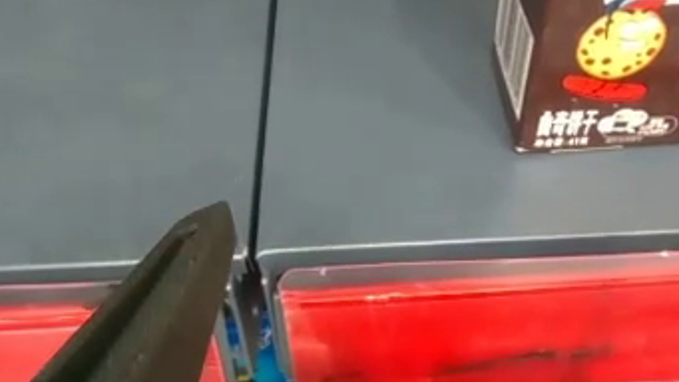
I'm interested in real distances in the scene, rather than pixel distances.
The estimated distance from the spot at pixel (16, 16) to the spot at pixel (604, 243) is 206 mm.
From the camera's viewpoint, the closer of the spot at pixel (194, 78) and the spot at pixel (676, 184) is the spot at pixel (676, 184).
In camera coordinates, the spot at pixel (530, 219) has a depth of 171 mm.
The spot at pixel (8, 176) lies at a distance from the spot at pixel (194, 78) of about 59 mm.
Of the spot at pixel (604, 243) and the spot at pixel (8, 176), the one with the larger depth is the spot at pixel (8, 176).
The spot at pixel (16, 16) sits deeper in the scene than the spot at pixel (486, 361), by 74 mm.
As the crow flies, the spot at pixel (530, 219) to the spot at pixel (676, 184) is 45 mm.
